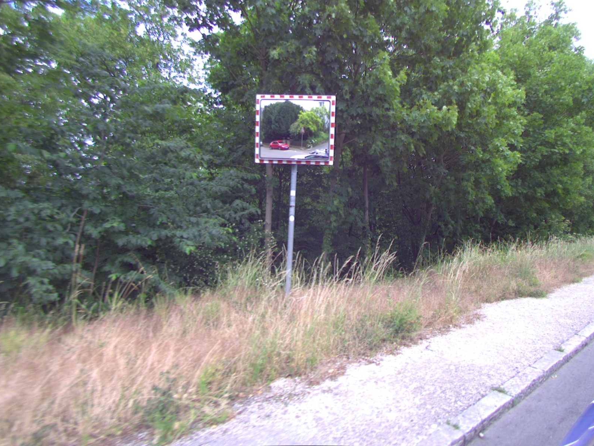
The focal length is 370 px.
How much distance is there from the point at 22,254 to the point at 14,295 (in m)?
2.33

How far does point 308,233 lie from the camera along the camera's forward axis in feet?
38.1

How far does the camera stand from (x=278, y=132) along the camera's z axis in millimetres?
5183

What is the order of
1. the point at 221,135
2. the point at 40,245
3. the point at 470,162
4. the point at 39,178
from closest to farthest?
the point at 40,245 → the point at 39,178 → the point at 221,135 → the point at 470,162

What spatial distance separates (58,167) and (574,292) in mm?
9911

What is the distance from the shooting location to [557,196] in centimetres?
1531

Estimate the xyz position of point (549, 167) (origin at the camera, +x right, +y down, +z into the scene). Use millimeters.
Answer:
(11256, -2387, 16065)

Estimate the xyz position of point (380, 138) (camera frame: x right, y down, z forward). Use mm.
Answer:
(1663, -1607, 7252)

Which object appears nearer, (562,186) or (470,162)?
(470,162)

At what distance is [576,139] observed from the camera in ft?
43.2

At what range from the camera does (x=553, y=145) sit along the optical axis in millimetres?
14069

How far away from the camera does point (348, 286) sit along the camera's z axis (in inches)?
703

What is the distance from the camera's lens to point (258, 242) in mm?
8953

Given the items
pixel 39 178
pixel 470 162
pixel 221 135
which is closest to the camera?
pixel 39 178

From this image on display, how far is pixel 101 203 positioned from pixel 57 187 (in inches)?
27.5

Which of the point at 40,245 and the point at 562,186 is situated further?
the point at 562,186

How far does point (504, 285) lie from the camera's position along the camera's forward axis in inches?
290

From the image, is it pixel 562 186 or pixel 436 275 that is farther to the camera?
pixel 562 186

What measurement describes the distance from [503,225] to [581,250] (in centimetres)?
309

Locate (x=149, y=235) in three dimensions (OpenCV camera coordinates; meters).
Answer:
(-2.26, 0.19, 5.71)

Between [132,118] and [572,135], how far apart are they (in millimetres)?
15767

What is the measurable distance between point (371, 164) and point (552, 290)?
471 cm

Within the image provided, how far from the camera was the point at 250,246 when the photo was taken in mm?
8955
